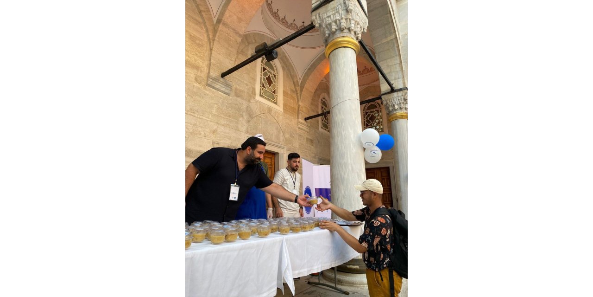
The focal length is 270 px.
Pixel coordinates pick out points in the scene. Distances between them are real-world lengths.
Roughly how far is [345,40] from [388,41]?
13.5ft

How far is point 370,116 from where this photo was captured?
13.3 m

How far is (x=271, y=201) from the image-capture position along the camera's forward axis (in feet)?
15.8

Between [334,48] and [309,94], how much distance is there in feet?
21.9

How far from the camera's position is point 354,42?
4324 mm

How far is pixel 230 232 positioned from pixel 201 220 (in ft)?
3.37

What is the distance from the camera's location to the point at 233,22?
7387mm

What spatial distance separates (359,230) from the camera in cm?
294

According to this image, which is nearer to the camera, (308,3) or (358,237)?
(358,237)

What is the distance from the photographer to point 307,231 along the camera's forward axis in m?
2.29

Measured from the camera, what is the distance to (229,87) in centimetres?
732

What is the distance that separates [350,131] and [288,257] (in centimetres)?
233

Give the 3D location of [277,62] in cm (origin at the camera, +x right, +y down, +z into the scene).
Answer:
(-68, -309, 975)

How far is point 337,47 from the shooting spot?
4348 millimetres

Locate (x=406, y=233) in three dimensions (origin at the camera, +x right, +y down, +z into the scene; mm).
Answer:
(935, 719, 2295)

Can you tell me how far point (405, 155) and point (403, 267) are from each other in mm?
6054

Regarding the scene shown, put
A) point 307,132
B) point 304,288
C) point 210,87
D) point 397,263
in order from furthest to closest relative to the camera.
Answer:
point 307,132, point 210,87, point 304,288, point 397,263

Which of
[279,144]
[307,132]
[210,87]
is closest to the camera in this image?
[210,87]

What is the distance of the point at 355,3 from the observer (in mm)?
4312

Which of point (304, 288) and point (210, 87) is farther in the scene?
point (210, 87)

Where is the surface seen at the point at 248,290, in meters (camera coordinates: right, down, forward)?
(-0.30, 0.88, 1.67)

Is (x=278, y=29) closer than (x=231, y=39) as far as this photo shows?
No

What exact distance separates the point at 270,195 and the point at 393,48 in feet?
18.7
